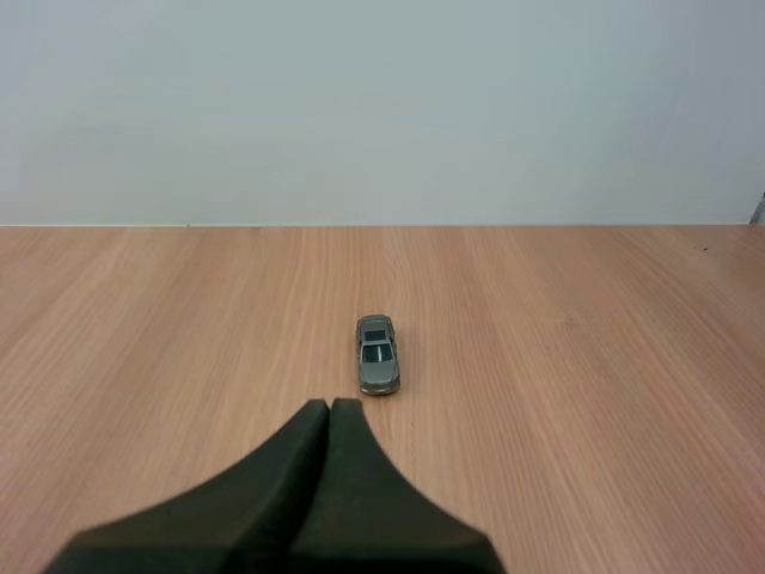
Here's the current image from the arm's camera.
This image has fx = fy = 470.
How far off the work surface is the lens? 22.4 cm
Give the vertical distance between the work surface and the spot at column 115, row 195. 3.1 cm
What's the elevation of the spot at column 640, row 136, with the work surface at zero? 9.4 cm
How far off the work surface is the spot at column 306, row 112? 11.2 cm
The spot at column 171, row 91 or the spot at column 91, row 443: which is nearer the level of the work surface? the spot at column 91, row 443
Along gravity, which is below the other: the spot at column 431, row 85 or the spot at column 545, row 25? the spot at column 431, row 85
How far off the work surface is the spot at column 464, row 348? 0.0 cm
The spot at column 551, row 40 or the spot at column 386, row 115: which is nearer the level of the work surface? the spot at column 386, row 115
